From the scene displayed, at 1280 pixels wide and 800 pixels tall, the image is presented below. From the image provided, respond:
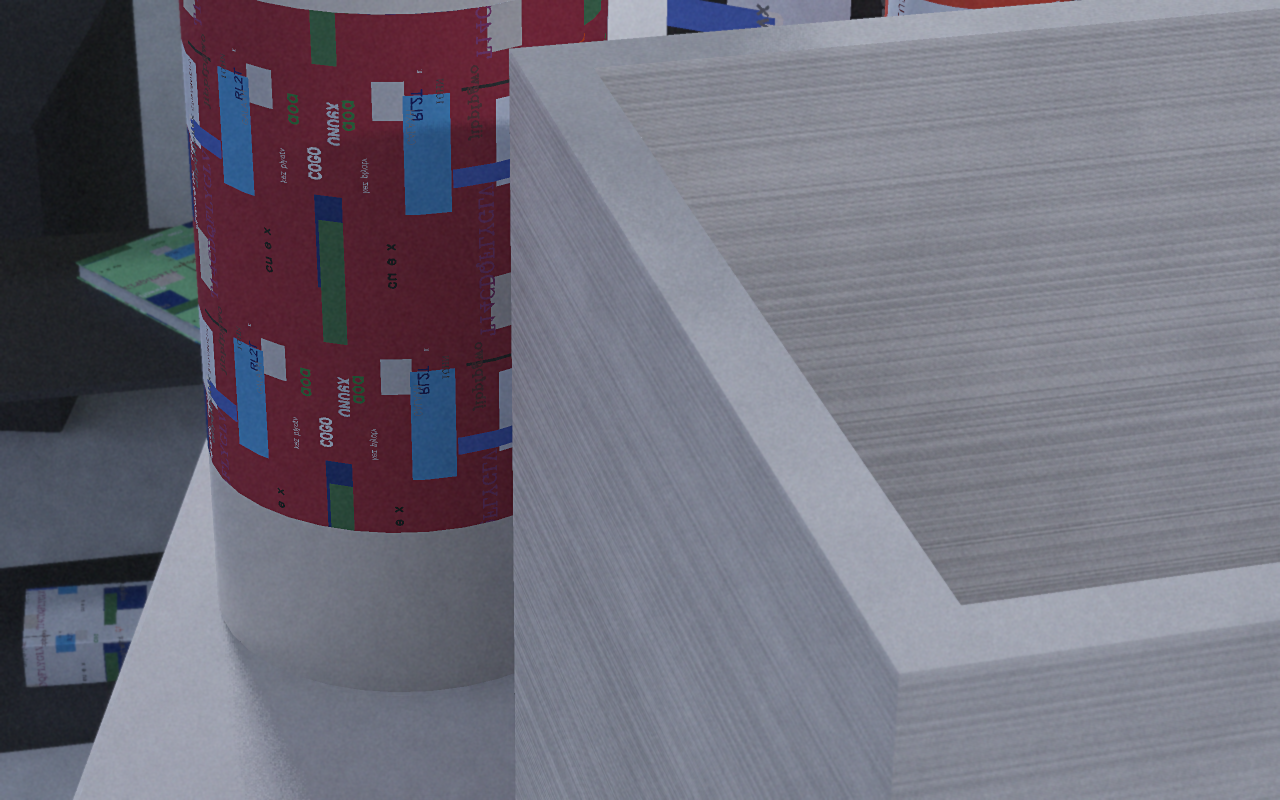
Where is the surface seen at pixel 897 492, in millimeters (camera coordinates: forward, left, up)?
(550, -49, -17)

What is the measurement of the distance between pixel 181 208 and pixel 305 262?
8.085ft

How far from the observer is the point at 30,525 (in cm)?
243.8

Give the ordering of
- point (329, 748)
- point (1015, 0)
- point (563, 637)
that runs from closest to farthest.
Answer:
point (563, 637)
point (329, 748)
point (1015, 0)

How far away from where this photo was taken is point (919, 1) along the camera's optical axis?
796 millimetres

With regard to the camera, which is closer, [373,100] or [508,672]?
[373,100]

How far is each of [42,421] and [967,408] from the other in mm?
2111

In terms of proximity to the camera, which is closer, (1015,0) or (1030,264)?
(1030,264)

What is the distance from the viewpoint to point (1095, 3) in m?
0.52

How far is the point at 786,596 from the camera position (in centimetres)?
37.1

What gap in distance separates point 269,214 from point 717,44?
12.1 cm

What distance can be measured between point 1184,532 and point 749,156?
0.13 m

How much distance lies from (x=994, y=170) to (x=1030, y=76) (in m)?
0.02

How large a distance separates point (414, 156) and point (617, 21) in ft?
1.41

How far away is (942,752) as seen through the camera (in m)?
0.34

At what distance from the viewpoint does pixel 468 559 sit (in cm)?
61.7

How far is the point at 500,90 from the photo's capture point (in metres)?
0.57

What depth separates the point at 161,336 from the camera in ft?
6.86

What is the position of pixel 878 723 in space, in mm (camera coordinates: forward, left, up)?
(340, -28, -38)

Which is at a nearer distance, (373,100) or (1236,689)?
(1236,689)

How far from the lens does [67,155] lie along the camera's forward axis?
2561 millimetres

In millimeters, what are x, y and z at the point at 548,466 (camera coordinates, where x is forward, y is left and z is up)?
(507, 16, -12)

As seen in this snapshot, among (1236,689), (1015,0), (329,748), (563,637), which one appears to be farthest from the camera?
(1015,0)
